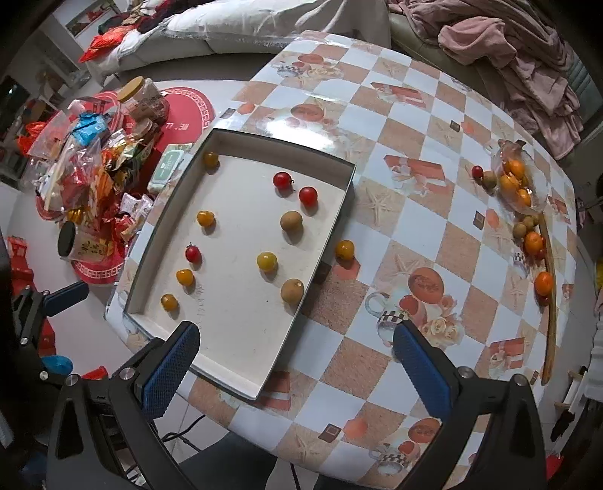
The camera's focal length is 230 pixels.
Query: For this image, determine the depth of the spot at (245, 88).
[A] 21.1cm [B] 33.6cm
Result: B
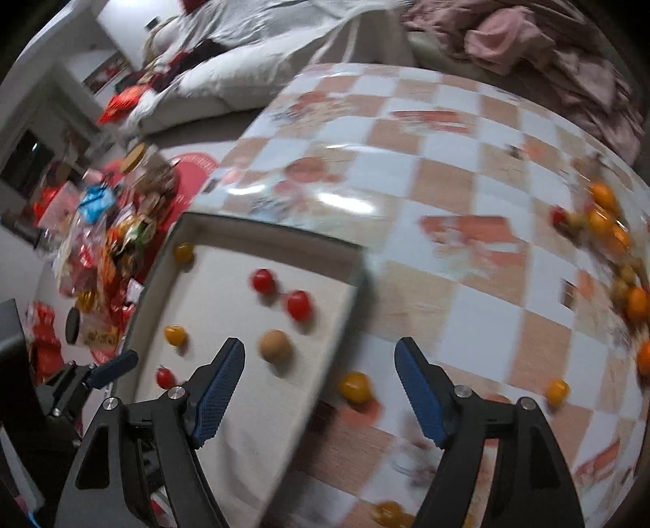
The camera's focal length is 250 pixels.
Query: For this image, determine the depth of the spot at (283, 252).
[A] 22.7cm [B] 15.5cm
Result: A
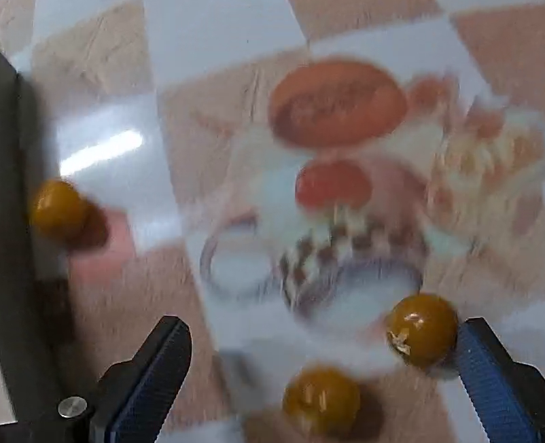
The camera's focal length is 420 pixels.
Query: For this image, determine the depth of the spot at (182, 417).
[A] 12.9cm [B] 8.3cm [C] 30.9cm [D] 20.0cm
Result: A
